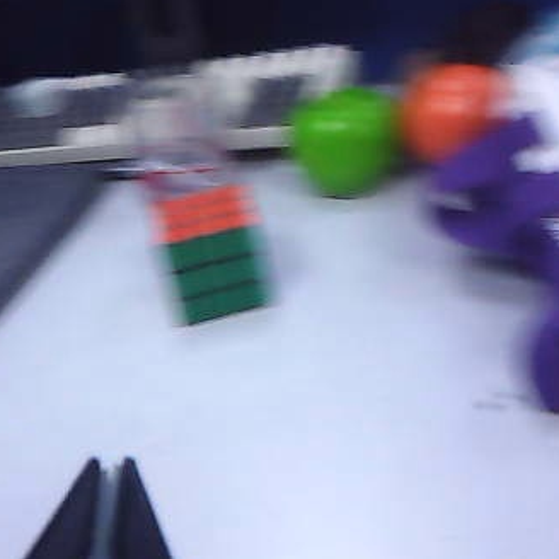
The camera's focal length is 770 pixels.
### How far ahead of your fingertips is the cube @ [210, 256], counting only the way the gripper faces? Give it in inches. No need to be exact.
12 in more.

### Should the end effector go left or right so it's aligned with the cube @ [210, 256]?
Easy: right.

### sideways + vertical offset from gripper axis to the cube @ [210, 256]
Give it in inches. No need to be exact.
Move the gripper 1 in to the right and 8 in down.

